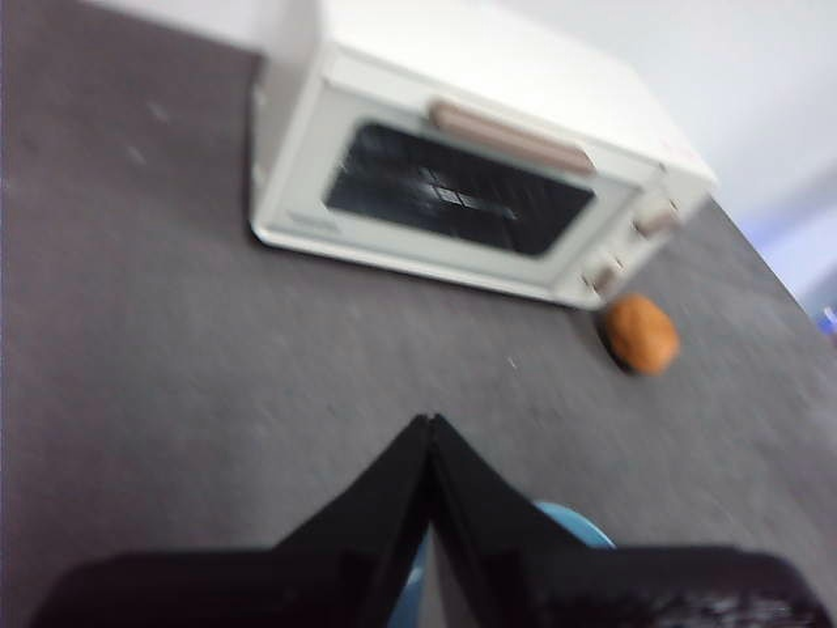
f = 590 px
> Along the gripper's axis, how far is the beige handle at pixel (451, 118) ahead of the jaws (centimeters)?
approx. 31.7 centimeters
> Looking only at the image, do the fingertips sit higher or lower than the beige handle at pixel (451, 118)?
lower
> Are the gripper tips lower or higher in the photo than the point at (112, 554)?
higher
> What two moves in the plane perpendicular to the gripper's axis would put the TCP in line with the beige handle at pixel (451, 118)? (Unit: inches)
0.6 inches to the right, 2.2 inches up
